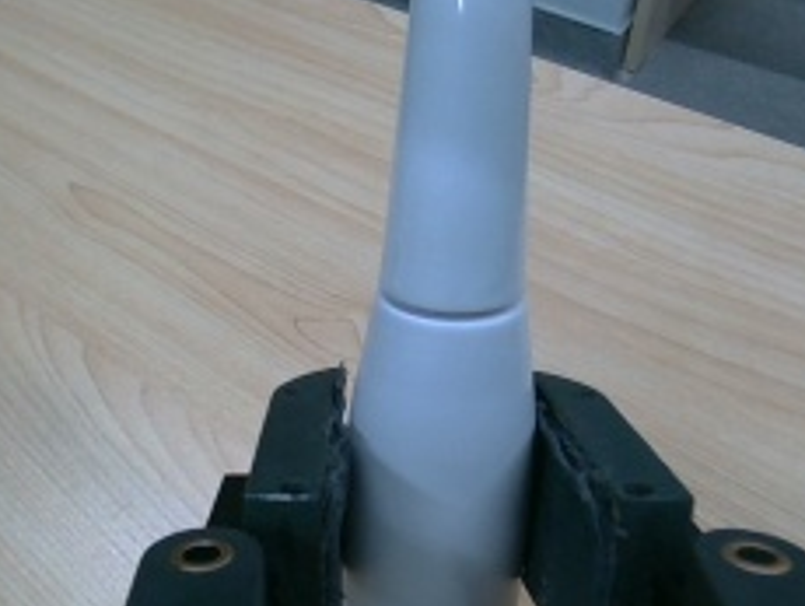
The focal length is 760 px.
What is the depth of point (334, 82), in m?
0.346
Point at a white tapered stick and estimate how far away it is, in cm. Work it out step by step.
Pixel: (442, 397)
Edges: (359, 382), (531, 388)
Span in pixels = √((531 − 359)² + (388 − 382)²) = 172 px
Physical span ≈ 2.0 cm
Depth = focal length × physical span / span in pixels = 760 × 2.0 / 172 = 8.8 cm
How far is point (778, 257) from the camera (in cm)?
27.3
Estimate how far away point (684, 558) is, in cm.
7.2
